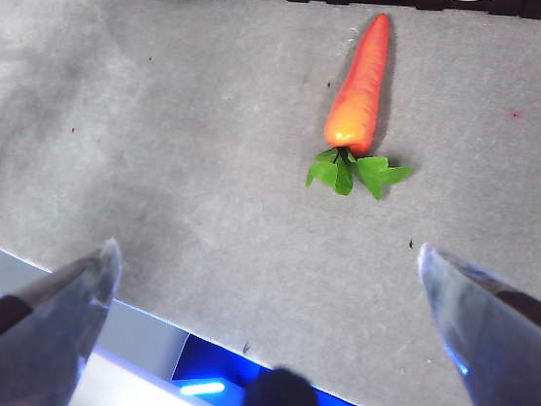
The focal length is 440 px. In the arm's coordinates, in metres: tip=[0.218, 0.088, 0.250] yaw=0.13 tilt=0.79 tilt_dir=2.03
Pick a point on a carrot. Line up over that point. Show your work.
Carrot: pixel (353, 118)
Where the gripper would land: (361, 310)
Gap right in the image ≈ 0.006 m
Gap up in the image ≈ 0.147 m
Image right, in the arm's axes = (cos(yaw), sin(yaw)) = (cos(0.13), sin(0.13)) = (0.992, 0.130)
Image up, in the arm's axes = (-sin(yaw), cos(yaw)) = (-0.130, 0.992)
Move = gap right × image right + gap up × image up = 0.006 × (0.992, 0.130) + 0.147 × (-0.130, 0.992) = (-0.013, 0.147) m
New position = tip + move = (0.218, 0.088) + (-0.013, 0.147) = (0.205, 0.235) m
Distance to move = √((-0.013)² + 0.147²) = 0.148 m
Already lined up (within 0.02 m)? 0.148 ≥ 0.02, so no
